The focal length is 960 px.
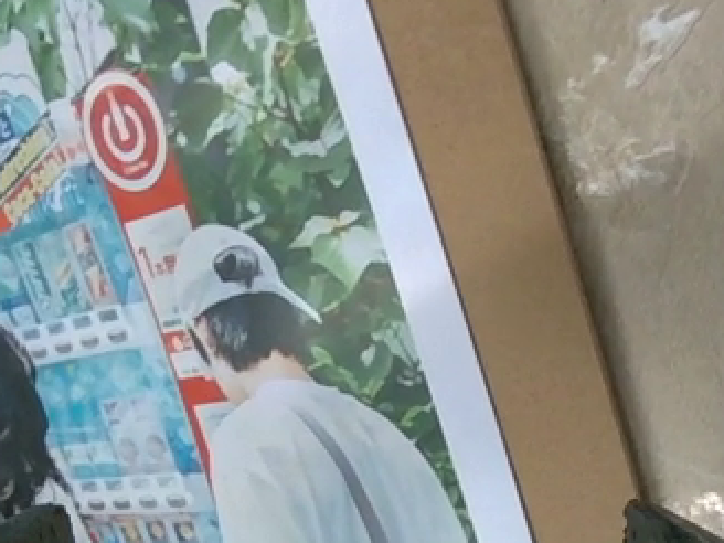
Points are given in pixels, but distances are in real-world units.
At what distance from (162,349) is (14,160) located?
0.226 feet

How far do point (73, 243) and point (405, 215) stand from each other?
110mm

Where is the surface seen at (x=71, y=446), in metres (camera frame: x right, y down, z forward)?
(-0.093, 0.056, 0.301)

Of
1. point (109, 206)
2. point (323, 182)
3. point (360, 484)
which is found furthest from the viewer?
point (109, 206)

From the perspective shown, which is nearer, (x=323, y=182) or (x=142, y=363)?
(x=323, y=182)

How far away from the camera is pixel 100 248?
0.860 ft

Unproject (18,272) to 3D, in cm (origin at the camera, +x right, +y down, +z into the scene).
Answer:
(-10.4, 0.1, 28.9)

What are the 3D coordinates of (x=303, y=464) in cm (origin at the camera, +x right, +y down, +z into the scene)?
(-1.5, 5.0, 24.2)

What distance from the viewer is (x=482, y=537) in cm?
21.6

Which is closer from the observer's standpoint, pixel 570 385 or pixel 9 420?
pixel 570 385

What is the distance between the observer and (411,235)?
0.667 ft

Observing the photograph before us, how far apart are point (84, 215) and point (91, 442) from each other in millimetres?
76

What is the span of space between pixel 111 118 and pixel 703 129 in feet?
0.475

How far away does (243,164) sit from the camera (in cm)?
22.4

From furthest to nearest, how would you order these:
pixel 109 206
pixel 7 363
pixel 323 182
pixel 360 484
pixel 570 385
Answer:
1. pixel 7 363
2. pixel 109 206
3. pixel 360 484
4. pixel 323 182
5. pixel 570 385

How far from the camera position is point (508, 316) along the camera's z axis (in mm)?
195

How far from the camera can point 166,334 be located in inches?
10.11

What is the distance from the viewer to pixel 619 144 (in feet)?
0.572

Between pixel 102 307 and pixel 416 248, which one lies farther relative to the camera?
pixel 102 307

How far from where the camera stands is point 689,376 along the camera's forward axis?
0.583ft

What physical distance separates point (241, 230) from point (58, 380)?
0.101 meters

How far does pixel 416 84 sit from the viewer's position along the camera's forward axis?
193mm

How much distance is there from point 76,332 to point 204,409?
5.1cm
